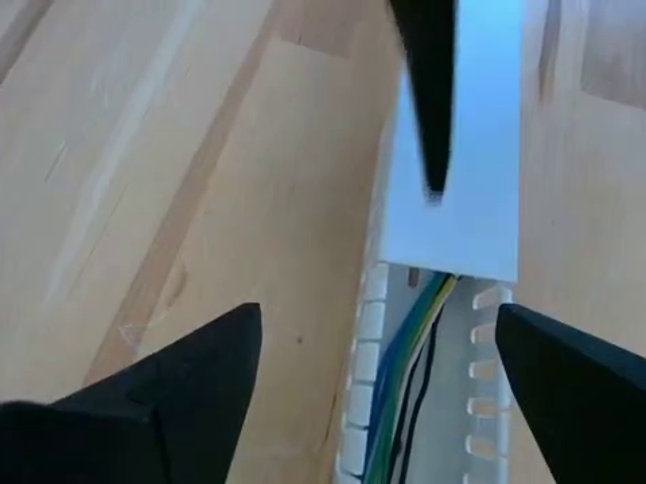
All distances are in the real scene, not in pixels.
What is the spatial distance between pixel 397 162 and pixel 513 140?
0.05 metres

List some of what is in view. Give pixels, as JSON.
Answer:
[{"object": "cables", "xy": [412, 370]}, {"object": "white cover", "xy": [452, 202]}]

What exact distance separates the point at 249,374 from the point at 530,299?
16.1 cm

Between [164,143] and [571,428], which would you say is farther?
[164,143]

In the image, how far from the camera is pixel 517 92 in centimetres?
17.9

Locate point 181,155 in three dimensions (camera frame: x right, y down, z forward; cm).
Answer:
(-7.0, -4.3, 21.5)

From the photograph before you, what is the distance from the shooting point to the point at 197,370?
7.0 cm

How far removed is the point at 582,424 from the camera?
7.0 centimetres

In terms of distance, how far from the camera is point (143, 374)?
0.221 feet

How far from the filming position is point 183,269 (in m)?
0.20

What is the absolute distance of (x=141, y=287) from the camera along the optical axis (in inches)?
7.68

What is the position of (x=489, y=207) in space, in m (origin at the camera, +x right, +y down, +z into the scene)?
(0.062, -0.013, 0.163)

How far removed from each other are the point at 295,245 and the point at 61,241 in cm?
10.7

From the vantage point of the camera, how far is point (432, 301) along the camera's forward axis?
0.20 meters

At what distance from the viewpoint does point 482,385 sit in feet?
0.63

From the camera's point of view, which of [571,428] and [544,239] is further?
[544,239]

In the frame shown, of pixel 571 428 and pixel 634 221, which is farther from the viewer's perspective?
pixel 634 221
